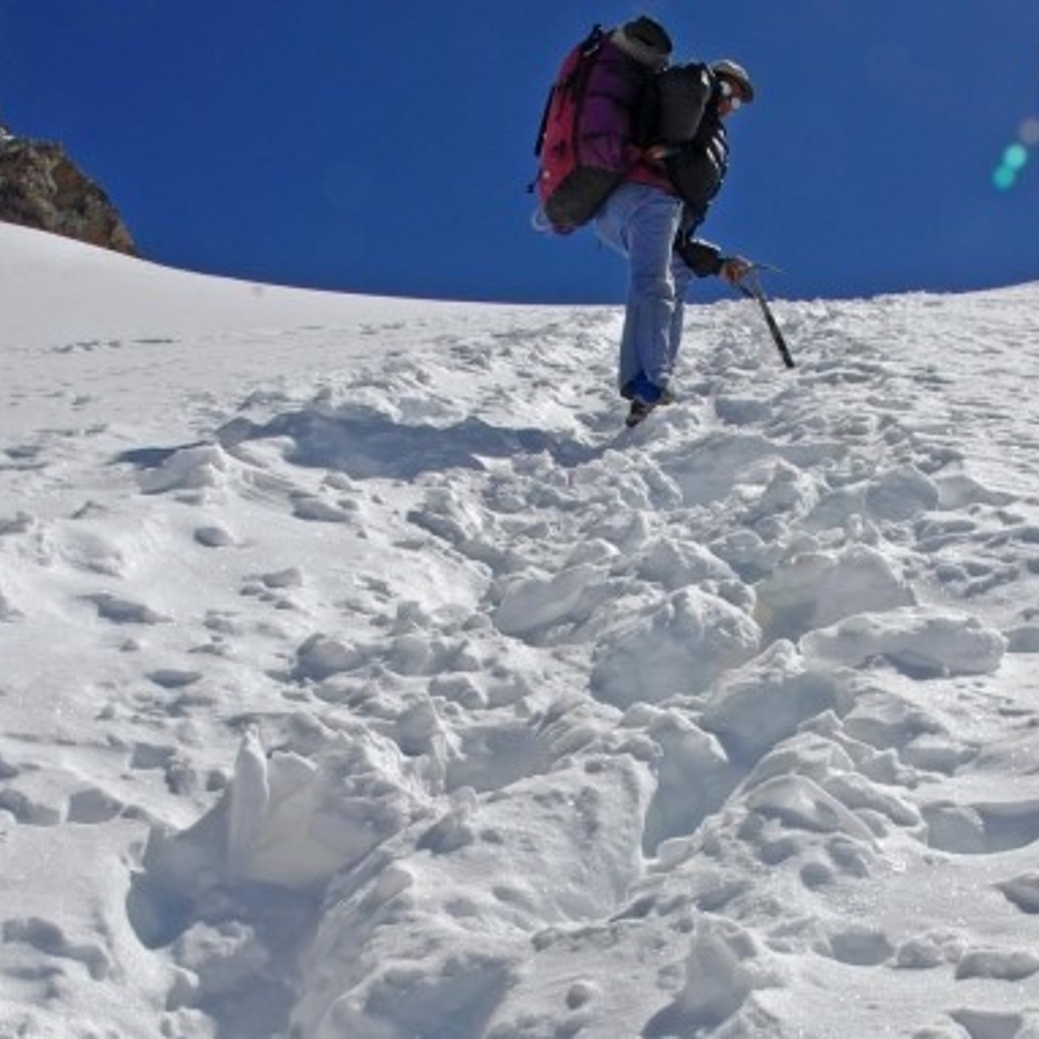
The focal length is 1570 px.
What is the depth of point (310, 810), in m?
2.918
